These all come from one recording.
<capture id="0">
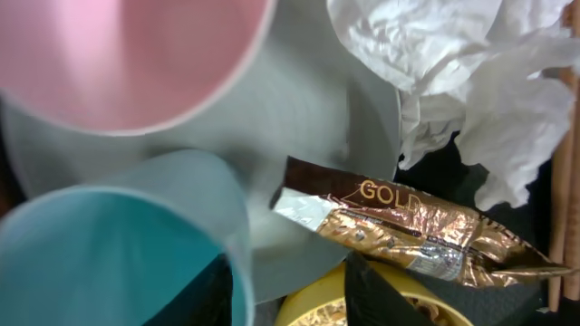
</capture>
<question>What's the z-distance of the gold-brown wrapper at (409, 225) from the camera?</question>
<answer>0.139 meters</answer>
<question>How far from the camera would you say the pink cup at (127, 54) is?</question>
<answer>0.144 meters</answer>
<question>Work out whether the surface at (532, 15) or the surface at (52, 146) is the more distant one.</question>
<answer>the surface at (52, 146)</answer>
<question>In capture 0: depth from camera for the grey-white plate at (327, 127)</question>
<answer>0.158 meters</answer>
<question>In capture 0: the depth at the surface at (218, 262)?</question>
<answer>0.084 meters</answer>
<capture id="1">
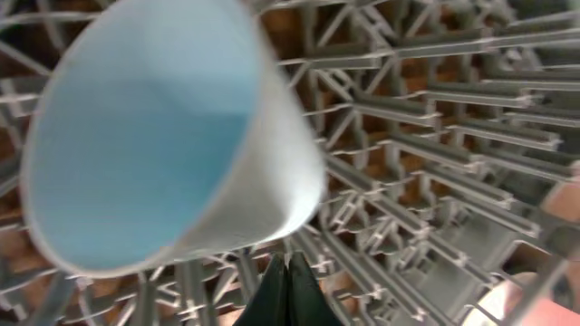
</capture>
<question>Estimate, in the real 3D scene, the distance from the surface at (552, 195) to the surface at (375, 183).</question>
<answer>0.238 meters</answer>
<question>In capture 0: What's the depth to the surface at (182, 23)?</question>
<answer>0.143 meters</answer>
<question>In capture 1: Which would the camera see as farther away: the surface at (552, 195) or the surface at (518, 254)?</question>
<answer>the surface at (518, 254)</answer>
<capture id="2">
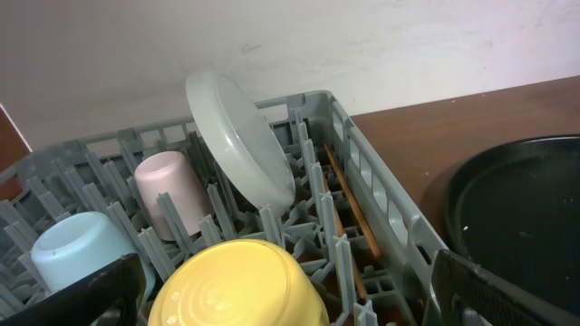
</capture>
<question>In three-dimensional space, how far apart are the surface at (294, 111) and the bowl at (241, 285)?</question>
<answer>0.344 meters</answer>
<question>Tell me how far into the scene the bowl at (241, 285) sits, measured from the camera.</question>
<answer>0.175 meters</answer>
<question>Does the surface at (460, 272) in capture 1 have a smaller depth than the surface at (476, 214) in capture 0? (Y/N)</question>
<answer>N</answer>
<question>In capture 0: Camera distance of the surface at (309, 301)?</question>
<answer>0.146 meters</answer>
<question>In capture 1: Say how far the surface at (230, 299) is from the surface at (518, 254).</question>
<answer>0.395 meters</answer>
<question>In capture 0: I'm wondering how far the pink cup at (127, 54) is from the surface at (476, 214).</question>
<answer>0.192 meters</answer>
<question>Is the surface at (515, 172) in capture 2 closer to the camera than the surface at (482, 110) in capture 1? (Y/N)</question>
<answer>N</answer>
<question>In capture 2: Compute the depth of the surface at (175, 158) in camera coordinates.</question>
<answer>0.323 meters</answer>
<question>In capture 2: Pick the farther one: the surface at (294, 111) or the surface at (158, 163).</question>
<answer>the surface at (294, 111)</answer>
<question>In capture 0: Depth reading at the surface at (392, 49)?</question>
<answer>0.112 meters</answer>
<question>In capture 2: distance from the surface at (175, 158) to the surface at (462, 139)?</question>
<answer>0.426 meters</answer>
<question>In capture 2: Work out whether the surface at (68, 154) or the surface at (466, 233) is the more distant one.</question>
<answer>the surface at (68, 154)</answer>
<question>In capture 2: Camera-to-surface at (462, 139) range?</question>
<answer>0.466 meters</answer>
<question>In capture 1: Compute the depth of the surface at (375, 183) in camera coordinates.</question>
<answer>0.169 meters</answer>
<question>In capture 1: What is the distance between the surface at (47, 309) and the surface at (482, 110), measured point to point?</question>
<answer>0.370 meters</answer>
